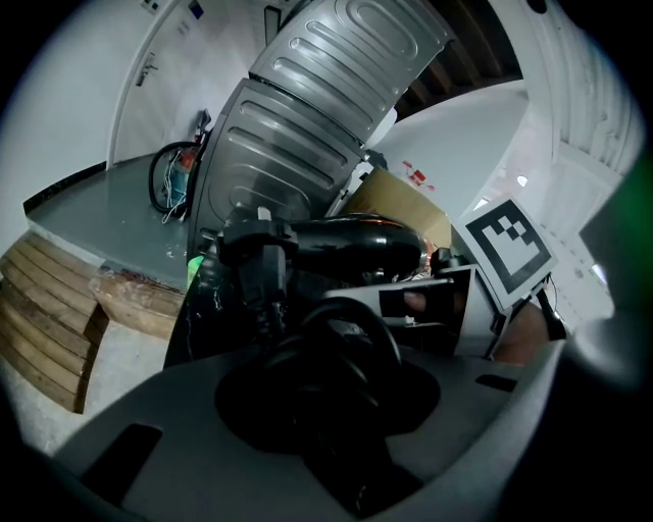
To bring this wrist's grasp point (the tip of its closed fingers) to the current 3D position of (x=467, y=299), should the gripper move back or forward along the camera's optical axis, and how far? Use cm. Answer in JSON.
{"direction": "back", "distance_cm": 4.0}

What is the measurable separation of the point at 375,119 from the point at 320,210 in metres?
0.412

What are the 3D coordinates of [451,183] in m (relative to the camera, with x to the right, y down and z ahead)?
(0.923, -0.570, 0.878)

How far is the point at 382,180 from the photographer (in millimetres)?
722

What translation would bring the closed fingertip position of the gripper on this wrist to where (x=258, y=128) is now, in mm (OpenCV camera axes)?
(-216, -465, 263)

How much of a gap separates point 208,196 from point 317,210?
426 millimetres

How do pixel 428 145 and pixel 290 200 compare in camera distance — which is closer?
pixel 290 200

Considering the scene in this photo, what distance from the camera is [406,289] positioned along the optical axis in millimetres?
94

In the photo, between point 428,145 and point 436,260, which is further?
point 428,145

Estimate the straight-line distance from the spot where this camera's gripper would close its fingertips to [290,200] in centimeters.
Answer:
55.0

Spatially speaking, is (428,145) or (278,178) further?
(428,145)

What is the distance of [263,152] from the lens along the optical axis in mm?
426

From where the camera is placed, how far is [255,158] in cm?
43.0

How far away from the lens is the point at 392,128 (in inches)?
58.45

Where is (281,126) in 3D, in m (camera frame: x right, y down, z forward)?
(-0.140, -0.423, 0.388)

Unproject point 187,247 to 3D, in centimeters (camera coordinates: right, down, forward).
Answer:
(-62.4, -6.0, 56.0)

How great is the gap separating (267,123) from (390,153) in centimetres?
161.9

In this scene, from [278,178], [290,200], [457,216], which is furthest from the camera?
[457,216]

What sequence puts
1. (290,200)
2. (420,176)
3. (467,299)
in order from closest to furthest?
(467,299) < (290,200) < (420,176)

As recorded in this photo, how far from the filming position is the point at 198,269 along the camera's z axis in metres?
0.133

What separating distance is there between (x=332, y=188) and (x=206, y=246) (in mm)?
594

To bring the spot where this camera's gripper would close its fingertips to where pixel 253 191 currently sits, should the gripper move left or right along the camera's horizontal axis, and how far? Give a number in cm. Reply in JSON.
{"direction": "left", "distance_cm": 26.6}

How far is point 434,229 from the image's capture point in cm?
48.7

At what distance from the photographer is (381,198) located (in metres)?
0.699

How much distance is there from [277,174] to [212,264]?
0.457 meters

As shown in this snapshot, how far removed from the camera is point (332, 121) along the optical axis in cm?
41.2

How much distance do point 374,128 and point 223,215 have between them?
65.6cm
